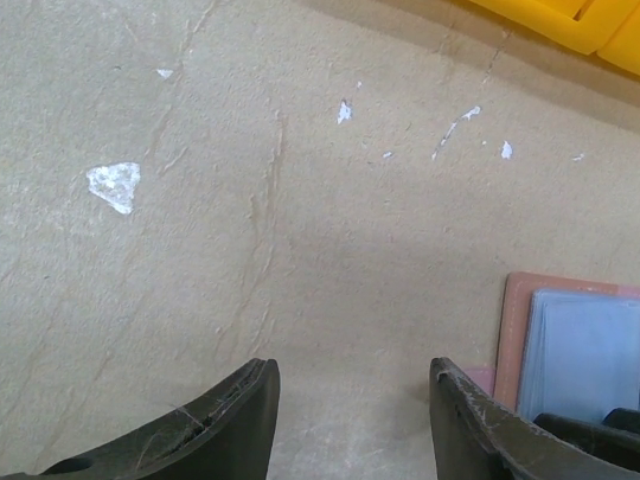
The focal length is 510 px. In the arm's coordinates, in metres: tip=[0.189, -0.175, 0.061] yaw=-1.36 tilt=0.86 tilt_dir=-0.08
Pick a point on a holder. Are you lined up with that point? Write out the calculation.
Holder: pixel (590, 351)
Going straight down, the gripper lands at: (316, 347)
Offset right in the picture ≈ 0.126 m
Offset up in the picture ≈ -0.008 m
Picture right, in the arm's axes = (cos(yaw), sin(yaw)) = (cos(-1.36), sin(-1.36)) = (0.209, -0.978)
Picture up, in the arm's axes = (-sin(yaw), cos(yaw)) = (0.978, 0.209)
Move = offset right · picture right + offset up · picture up = 0.126 · (0.209, -0.978) + (-0.008) · (0.978, 0.209) = (0.019, -0.125) m
Goal = tip + move = (0.189, -0.175) + (0.019, -0.125) = (0.208, -0.300) m
Distance to move = √(0.019² + (-0.125)²) = 0.126 m
Lined up (within 0.02 m)? 0.126 ≥ 0.02, so no
